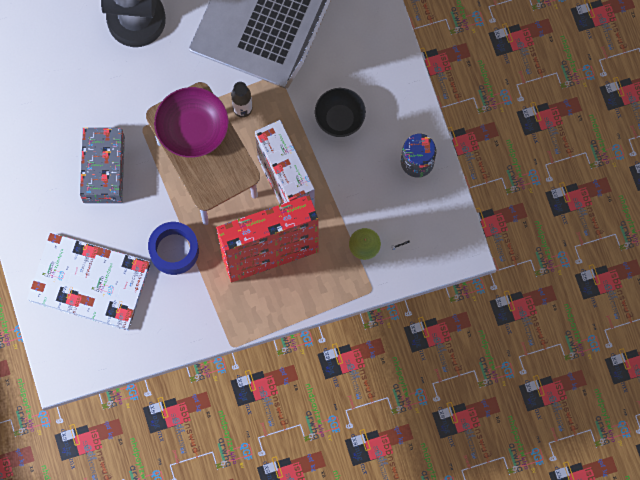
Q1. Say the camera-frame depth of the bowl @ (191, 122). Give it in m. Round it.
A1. 4.2

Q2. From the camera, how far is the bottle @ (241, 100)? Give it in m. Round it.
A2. 4.3

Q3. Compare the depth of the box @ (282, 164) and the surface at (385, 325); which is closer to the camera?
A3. box @ (282, 164)

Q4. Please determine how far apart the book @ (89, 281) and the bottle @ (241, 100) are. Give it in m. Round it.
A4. 0.5

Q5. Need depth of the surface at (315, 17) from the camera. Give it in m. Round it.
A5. 4.4

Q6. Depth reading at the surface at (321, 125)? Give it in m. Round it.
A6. 4.3

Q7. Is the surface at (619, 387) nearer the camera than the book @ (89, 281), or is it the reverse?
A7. book @ (89, 281)

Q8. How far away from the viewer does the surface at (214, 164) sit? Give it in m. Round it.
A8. 4.2

